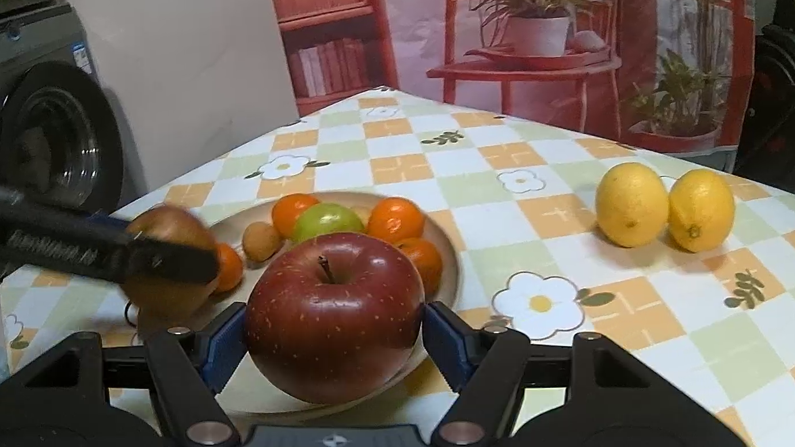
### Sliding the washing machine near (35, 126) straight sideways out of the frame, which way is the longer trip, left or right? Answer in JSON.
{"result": "right"}

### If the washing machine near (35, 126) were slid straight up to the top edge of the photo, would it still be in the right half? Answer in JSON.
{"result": "no"}

